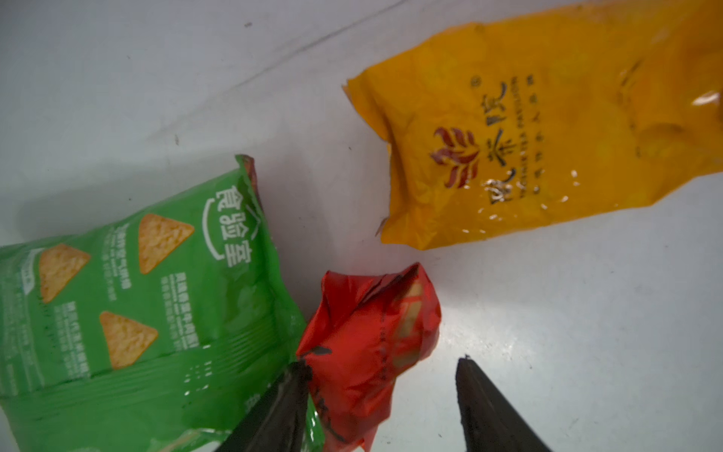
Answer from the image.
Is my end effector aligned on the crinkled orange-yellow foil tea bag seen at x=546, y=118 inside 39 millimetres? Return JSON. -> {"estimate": false}
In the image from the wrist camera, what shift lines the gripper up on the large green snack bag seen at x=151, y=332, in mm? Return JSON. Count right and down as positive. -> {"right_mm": -69, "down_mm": -24}
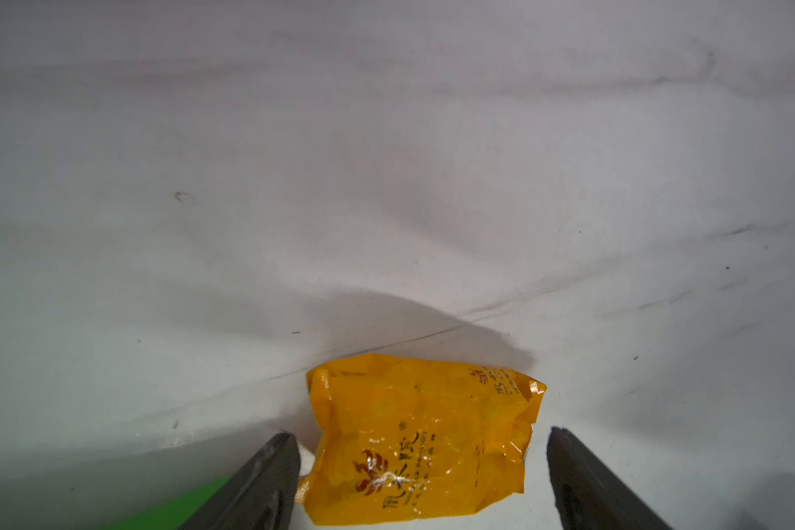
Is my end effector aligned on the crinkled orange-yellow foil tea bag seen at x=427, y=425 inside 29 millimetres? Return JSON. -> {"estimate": true}
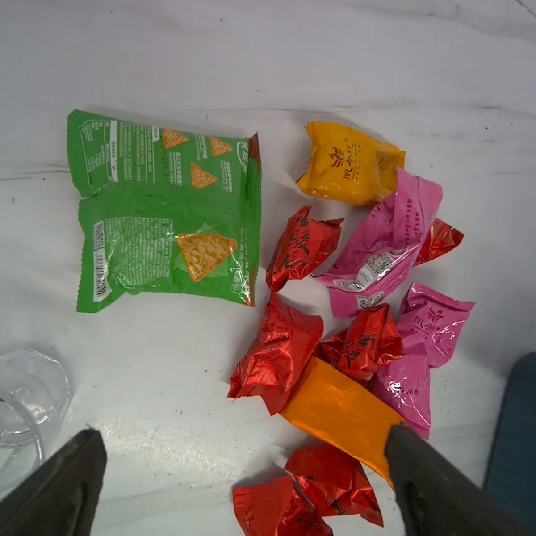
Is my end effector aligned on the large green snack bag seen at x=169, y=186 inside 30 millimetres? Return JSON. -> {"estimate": false}
